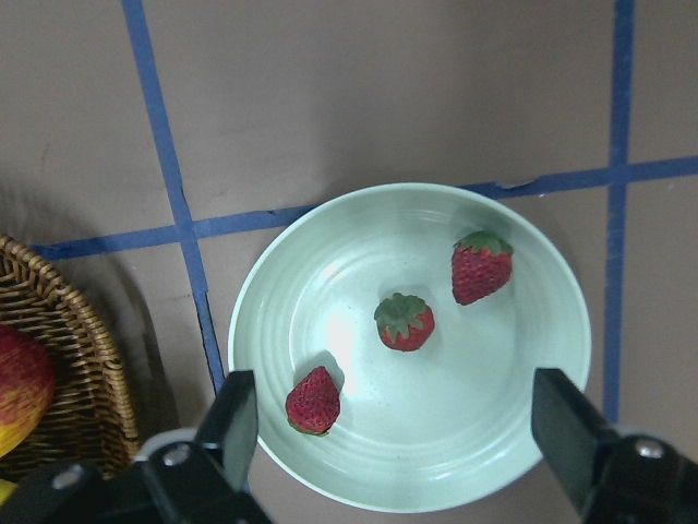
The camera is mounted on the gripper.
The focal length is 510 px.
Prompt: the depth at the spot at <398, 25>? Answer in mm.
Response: approximately 253 mm

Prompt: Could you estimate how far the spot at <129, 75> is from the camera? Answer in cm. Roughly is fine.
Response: approximately 26 cm

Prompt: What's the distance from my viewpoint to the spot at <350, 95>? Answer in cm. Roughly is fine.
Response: approximately 26 cm

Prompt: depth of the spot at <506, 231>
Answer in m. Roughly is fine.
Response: approximately 0.26 m

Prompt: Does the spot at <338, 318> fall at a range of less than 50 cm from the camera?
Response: yes

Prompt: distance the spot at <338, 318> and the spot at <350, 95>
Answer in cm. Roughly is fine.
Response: approximately 12 cm

